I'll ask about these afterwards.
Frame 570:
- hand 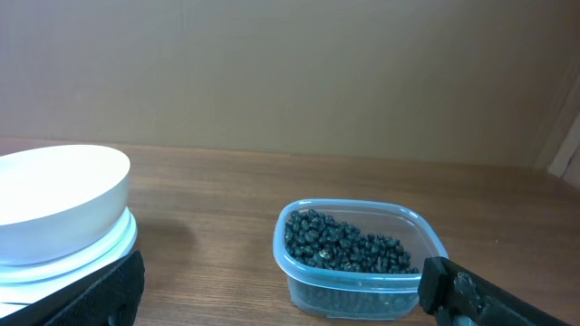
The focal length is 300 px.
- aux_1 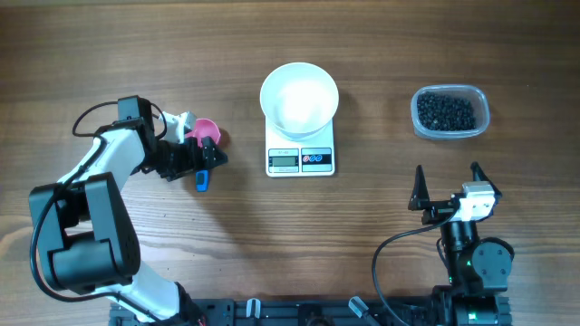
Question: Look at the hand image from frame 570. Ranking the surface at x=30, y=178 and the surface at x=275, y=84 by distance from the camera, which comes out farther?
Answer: surface at x=275, y=84

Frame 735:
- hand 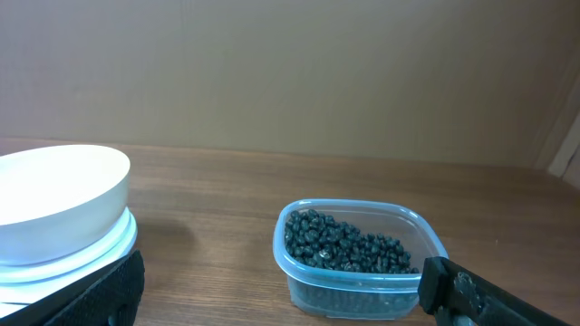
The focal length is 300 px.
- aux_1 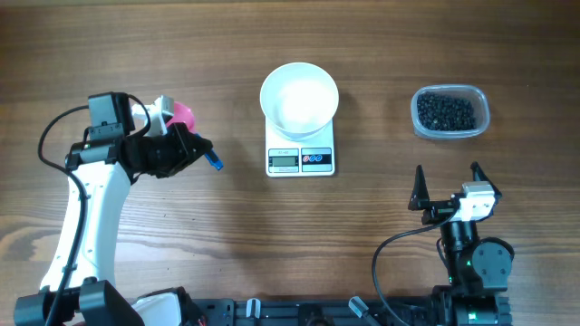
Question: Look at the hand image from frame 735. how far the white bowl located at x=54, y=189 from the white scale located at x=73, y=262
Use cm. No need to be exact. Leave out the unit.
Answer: 13

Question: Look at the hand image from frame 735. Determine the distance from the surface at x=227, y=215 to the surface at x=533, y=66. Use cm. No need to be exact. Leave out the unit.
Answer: 62

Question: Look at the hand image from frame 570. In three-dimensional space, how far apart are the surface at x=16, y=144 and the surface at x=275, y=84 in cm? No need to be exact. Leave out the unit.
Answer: 56

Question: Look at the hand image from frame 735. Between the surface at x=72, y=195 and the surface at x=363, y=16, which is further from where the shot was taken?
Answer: surface at x=363, y=16

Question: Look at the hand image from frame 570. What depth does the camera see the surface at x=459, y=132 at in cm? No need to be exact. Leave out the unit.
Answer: 61

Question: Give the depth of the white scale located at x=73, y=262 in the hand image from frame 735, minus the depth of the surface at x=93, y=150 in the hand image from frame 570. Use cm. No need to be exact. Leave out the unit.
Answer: -8

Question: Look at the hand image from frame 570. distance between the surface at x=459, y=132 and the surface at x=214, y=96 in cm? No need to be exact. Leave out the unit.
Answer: 51

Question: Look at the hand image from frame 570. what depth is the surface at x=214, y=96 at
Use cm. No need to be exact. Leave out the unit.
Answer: 60

